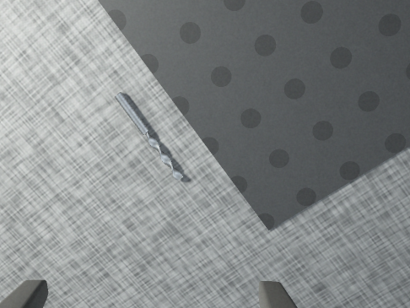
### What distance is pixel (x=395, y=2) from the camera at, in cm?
From the lens, pixel (x=395, y=2) is about 24.5 cm away.

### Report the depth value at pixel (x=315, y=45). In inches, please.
Seen from the camera, pixel (x=315, y=45) lies at a depth of 10.0 in.

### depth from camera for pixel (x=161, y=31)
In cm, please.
The camera sees pixel (x=161, y=31) at a depth of 25.7 cm.

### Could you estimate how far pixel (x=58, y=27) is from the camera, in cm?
The depth of pixel (x=58, y=27) is 26.1 cm.

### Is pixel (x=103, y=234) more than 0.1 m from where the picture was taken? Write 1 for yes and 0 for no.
1

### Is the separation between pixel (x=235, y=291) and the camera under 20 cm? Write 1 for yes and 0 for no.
0

